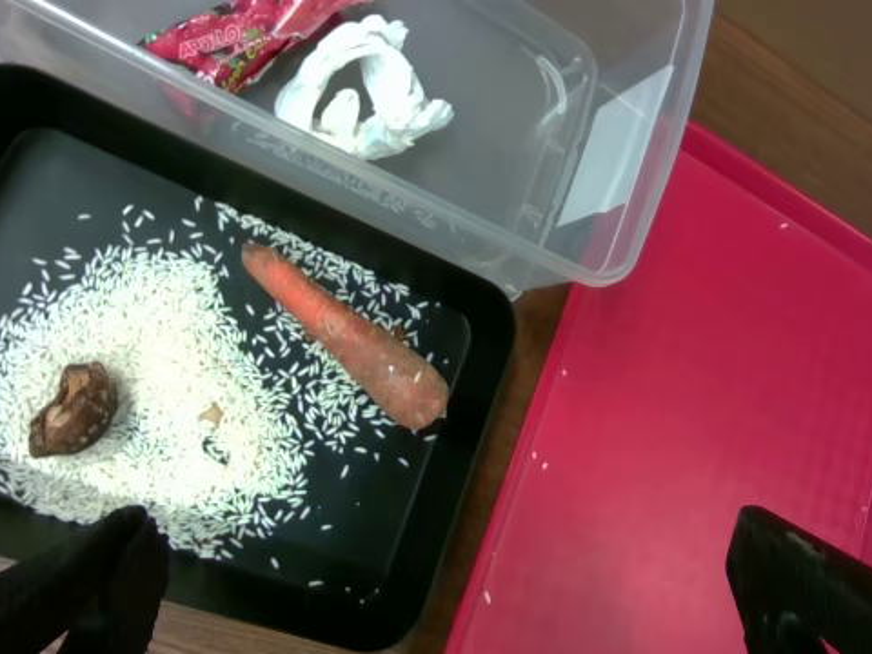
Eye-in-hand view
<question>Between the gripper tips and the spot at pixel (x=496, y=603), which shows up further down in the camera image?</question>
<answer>The spot at pixel (x=496, y=603).</answer>
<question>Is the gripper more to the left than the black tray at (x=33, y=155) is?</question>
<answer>No.</answer>
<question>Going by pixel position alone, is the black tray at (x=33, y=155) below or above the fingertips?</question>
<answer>Above.</answer>
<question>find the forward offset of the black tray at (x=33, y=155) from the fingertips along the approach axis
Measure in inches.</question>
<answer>9 in.</answer>
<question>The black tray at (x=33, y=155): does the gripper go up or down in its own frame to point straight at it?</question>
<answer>Up.</answer>
